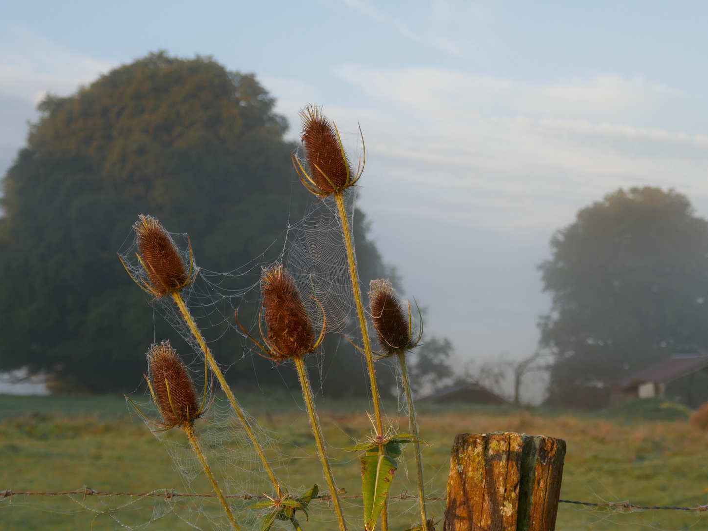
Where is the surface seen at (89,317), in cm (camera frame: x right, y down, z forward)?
(-1212, 237, 2878)

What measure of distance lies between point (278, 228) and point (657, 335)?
117 feet

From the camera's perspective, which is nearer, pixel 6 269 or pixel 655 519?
pixel 655 519

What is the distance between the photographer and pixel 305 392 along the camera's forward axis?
2700mm

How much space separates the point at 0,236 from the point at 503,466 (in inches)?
1428

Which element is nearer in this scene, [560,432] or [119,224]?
[560,432]

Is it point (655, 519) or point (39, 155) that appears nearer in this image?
point (655, 519)

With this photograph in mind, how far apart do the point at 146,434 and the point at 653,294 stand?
1858 inches

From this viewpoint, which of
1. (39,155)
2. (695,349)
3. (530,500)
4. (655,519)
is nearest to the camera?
(530,500)

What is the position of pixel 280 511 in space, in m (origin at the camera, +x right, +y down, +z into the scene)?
(-0.32, 1.06, 2.72)

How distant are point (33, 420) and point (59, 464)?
496 cm

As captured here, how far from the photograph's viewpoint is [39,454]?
1311 cm

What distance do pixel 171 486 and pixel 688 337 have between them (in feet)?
165

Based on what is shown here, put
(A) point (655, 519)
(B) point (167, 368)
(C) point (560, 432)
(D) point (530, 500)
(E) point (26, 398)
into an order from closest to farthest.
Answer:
(D) point (530, 500)
(B) point (167, 368)
(A) point (655, 519)
(C) point (560, 432)
(E) point (26, 398)

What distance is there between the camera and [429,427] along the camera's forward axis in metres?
19.4

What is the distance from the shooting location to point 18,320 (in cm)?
2964

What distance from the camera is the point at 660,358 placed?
49455 mm

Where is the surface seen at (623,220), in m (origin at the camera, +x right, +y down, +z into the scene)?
(24.59, -4.11, 58.41)

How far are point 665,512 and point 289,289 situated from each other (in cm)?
1195

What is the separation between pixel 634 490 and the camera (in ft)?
43.2

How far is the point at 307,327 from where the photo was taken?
2700 millimetres

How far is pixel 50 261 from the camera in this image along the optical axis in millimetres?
29347

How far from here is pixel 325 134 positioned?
2854 millimetres
